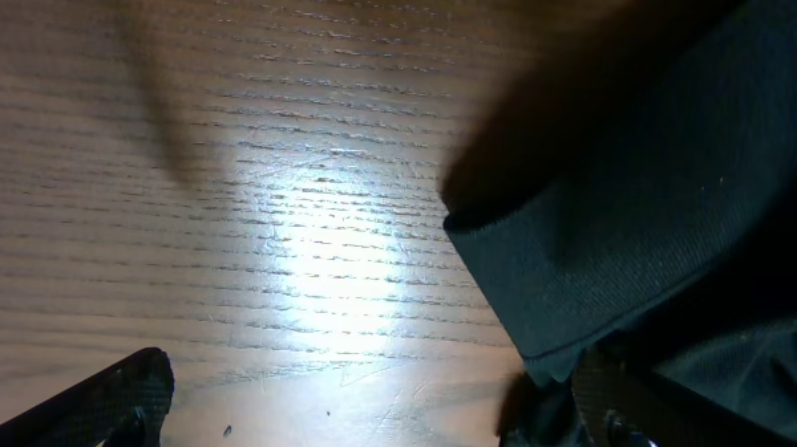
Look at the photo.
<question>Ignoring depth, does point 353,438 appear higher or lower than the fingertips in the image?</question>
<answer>lower</answer>
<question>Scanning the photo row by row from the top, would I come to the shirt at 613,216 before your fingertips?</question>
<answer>yes</answer>
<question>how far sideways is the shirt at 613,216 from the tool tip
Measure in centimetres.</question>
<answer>right by 6.3</answer>
